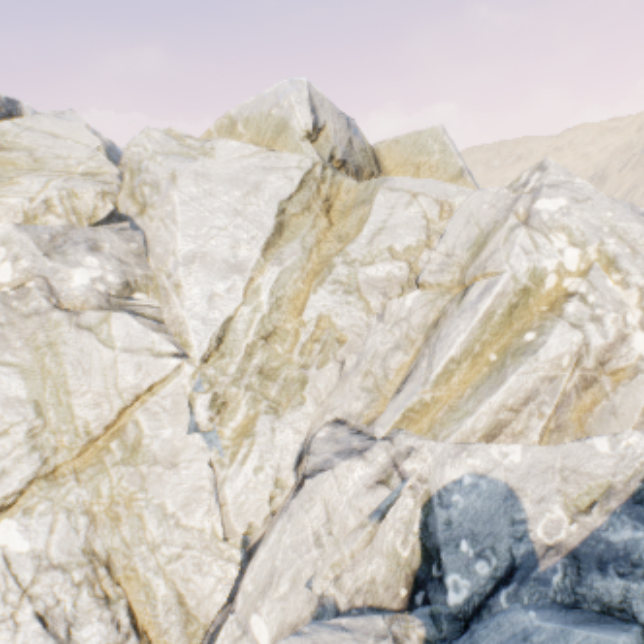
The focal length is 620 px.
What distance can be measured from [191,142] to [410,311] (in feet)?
34.4

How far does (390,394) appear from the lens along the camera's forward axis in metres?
14.3

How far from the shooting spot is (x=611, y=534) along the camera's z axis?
8551 mm

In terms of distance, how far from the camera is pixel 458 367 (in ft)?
41.2

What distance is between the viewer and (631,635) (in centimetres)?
718

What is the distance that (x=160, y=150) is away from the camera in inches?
827

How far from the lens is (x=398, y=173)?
2448 cm

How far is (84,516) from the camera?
1585 centimetres

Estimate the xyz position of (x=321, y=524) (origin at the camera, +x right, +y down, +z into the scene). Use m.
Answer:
(0.07, 3.79, 12.19)

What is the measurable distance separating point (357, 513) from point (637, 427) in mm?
5417

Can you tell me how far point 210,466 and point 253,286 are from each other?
473 cm

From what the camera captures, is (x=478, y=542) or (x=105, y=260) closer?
(x=478, y=542)

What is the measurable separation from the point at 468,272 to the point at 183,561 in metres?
9.20

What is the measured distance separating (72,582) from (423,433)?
8.83 m

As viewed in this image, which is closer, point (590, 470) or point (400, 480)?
point (590, 470)

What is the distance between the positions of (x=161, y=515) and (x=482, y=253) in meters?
9.61

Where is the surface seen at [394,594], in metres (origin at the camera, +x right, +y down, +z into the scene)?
(1.26, 4.44, 10.49)

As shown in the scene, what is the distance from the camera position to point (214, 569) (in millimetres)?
14814

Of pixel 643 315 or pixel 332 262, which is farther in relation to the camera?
pixel 332 262

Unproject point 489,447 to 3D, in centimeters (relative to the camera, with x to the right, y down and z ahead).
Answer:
(298, 217, 1073)

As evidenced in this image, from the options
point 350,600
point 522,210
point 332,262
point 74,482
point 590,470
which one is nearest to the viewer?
point 590,470

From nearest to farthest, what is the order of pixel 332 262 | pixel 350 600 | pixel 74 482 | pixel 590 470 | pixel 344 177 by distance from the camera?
pixel 590 470 → pixel 350 600 → pixel 74 482 → pixel 332 262 → pixel 344 177

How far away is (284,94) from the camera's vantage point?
68.5ft
